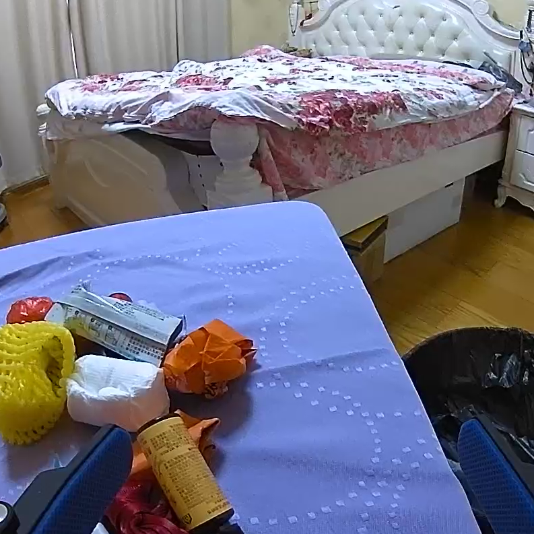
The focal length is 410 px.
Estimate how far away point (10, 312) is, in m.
0.239
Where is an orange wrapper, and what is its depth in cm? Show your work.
Pixel: (207, 359)
Endpoints: (185, 337), (228, 385)
Apparent size = sqrt((228 - 185)**2 + (385 - 337)**2) = 64 px
Actual size ~ 3.4 cm
Distance from the camera = focal length * actual size / apparent size = 410 * 3.4 / 64 = 21.8 cm
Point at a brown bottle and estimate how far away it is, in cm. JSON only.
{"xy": [183, 474], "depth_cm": 15.7}
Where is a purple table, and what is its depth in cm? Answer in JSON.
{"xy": [342, 397], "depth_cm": 22.9}
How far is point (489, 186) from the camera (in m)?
1.951
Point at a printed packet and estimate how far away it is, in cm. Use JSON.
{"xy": [119, 322], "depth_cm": 22.8}
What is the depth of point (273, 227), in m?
0.400
